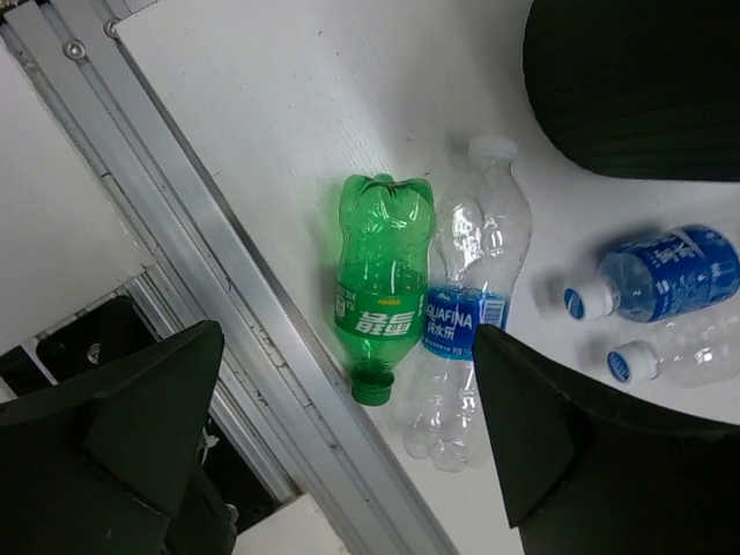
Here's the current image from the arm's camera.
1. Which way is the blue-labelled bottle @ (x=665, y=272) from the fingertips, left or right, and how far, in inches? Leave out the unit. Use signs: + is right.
8.6
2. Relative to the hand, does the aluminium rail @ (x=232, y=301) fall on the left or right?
left
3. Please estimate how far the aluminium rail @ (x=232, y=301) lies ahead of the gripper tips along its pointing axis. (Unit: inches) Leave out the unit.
4.6
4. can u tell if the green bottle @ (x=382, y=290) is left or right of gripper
right
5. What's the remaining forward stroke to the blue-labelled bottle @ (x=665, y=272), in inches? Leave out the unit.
5.0
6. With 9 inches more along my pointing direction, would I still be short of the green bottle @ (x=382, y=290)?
No
